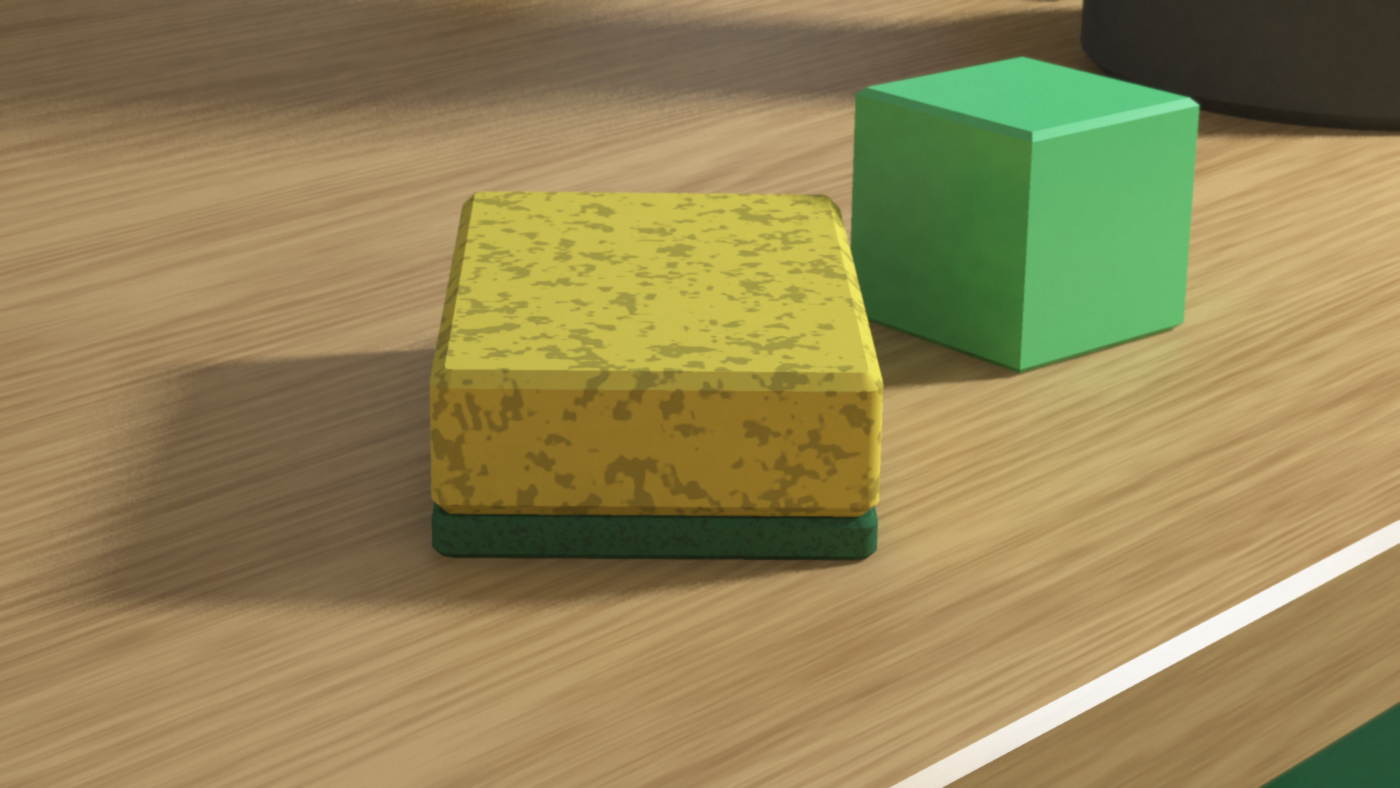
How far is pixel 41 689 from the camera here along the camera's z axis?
1.215 ft

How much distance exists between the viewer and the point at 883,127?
50.0 cm

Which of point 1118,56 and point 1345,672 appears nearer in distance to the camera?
point 1345,672

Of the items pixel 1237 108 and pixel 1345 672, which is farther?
pixel 1237 108

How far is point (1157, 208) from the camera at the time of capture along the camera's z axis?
1.639 feet

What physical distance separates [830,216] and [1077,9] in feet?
0.972

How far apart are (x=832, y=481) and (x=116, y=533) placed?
0.098 m

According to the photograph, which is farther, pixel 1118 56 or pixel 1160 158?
pixel 1118 56

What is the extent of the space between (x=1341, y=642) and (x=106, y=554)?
16.9 centimetres

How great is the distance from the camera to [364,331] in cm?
50.4

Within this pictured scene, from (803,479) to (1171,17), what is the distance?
0.909ft

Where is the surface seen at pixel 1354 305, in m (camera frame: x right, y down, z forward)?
(0.113, -0.015, 0.527)

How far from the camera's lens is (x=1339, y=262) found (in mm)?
552

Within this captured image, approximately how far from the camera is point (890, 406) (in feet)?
1.553

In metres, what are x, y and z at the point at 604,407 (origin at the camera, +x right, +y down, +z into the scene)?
(-0.013, 0.002, 0.404)

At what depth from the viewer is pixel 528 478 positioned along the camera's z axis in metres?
0.407

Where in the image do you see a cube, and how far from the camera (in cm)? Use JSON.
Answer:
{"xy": [1022, 210], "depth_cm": 48.0}

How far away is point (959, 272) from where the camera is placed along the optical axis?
19.42 inches
